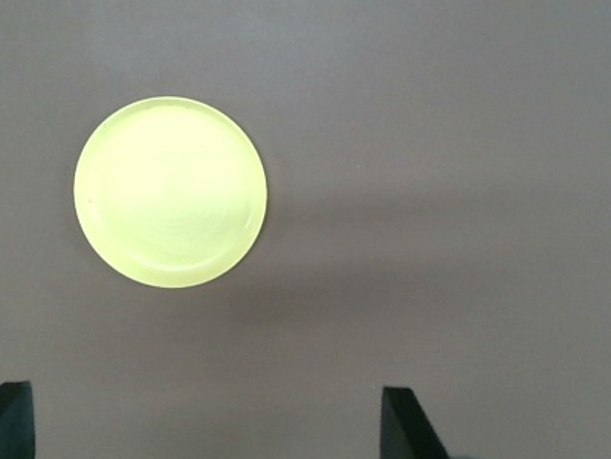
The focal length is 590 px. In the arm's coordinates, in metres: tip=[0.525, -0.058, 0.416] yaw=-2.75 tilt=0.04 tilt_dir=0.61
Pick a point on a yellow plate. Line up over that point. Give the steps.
Yellow plate: at (171, 188)
Going straight down, the gripper lands at: (253, 191)
Gap right in the picture ~ -0.080 m
Gap up in the picture ~ 0.003 m
Picture right, in the arm's axes = (cos(yaw), sin(yaw)) = (cos(-2.75), sin(-2.75)) = (-0.924, -0.382)
Picture up, in the arm's axes = (-sin(yaw), cos(yaw)) = (0.382, -0.924)
Move = gap right * picture right + gap up * picture up = -0.080 * (-0.924, -0.382) + 0.003 * (0.382, -0.924) = (0.075, 0.028) m
Target = tip + move = (0.525, -0.058) + (0.075, 0.028) = (0.600, -0.030) m
Distance to move = sqrt(0.075**2 + 0.028**2) = 0.080 m
Lined up before the move (within 0.02 m)? 0.080 >= 0.02, so no
